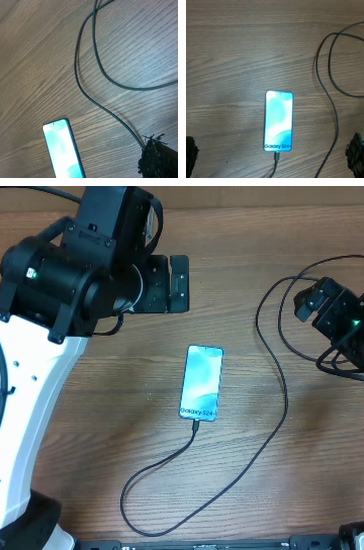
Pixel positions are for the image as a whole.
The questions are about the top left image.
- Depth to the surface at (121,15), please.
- Estimated at 32.7 cm.
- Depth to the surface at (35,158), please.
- Estimated at 40.2 cm.
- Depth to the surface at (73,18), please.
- Estimated at 36.9 cm.
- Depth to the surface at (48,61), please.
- Estimated at 39.4 cm.
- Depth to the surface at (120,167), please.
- Estimated at 32.2 cm.
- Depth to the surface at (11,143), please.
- Estimated at 43.7 cm.
